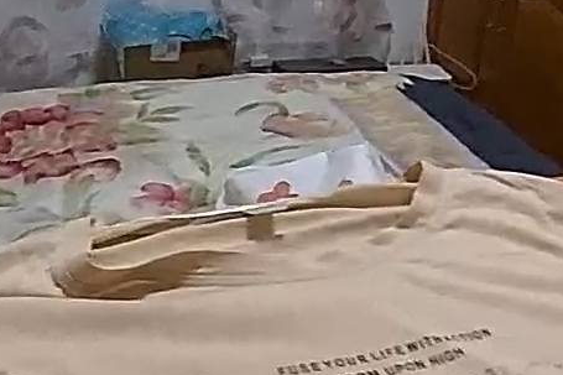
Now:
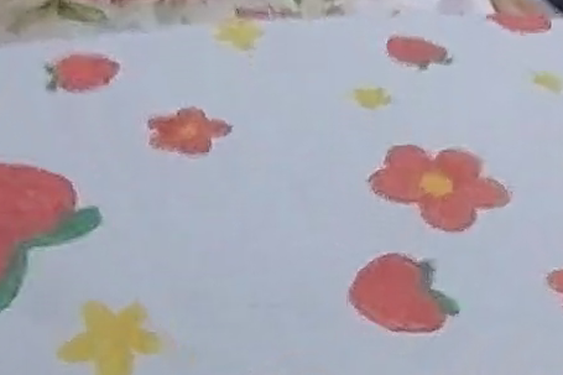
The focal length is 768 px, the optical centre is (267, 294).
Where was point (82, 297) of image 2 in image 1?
out of view
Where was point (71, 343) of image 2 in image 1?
out of view
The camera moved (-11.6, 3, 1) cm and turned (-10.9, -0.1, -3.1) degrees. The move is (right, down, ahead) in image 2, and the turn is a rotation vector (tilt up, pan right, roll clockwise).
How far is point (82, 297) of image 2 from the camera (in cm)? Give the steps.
In image 1: out of view, so can't triangulate
Estimated depth ≈ 22.6 cm
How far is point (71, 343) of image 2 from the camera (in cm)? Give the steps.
In image 1: out of view, so can't triangulate
Estimated depth ≈ 21.3 cm
